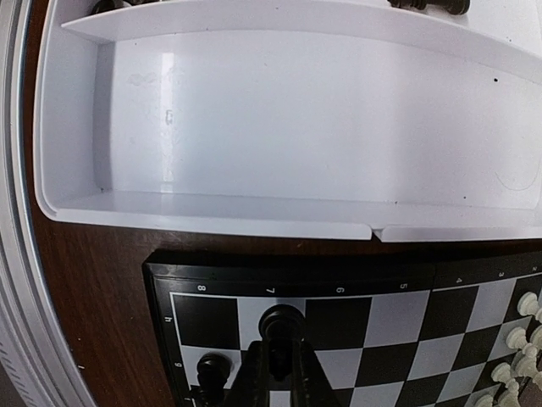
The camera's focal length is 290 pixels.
In this image, the depth of the surface at <438, 265> is roughly 12 centimetres.
In this image, the depth of the surface at <148, 56> is roughly 12 centimetres.
In this image, the depth of the surface at <463, 276> is roughly 12 centimetres.
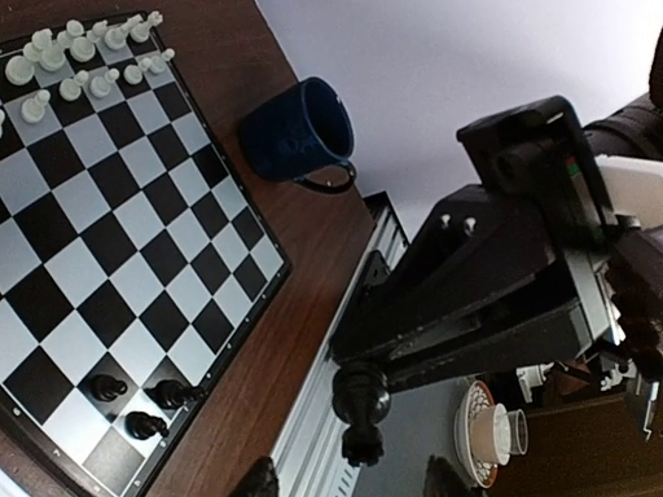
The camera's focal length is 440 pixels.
In this image, the depth of the surface at <213, 487> is roughly 28 centimetres.
In this image, the depth of the surface at <651, 484> is roughly 175 centimetres.
In this image, the depth of the surface at <521, 206> is roughly 12 centimetres.
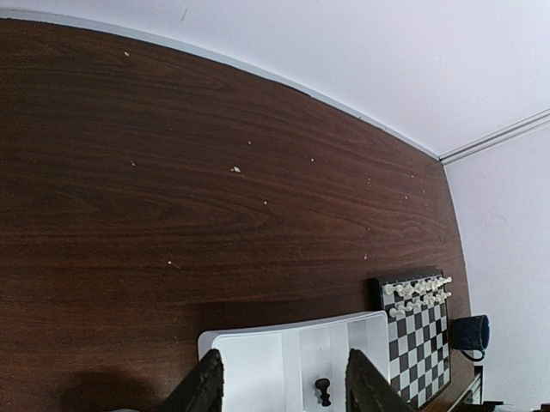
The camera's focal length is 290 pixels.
In this image, the depth of the surface at <339, 79> is roughly 49 centimetres.
In this image, the depth of the surface at <86, 323> is roughly 21 centimetres.
In this image, the depth of the surface at <117, 307> is roughly 23 centimetres.
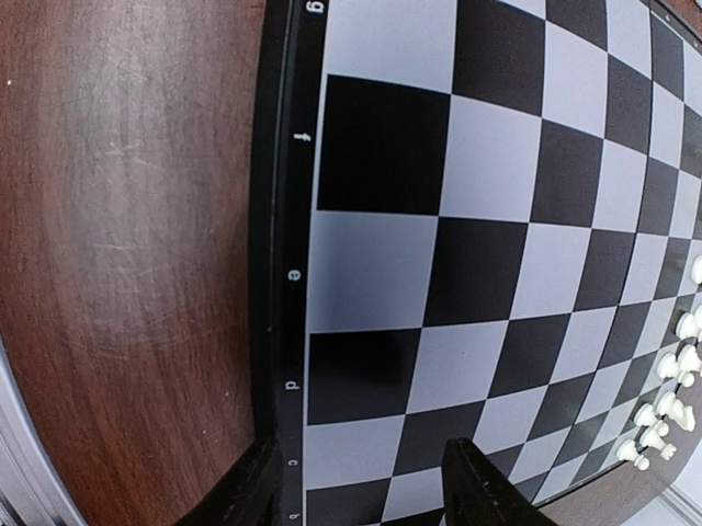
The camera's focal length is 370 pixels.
In this image, the depth of the surface at <641, 502> is roughly 33 centimetres.
In this image, the depth of the surface at <165, 254> is roughly 9 centimetres.
In this image, the depth of the surface at <54, 335> is roughly 9 centimetres.
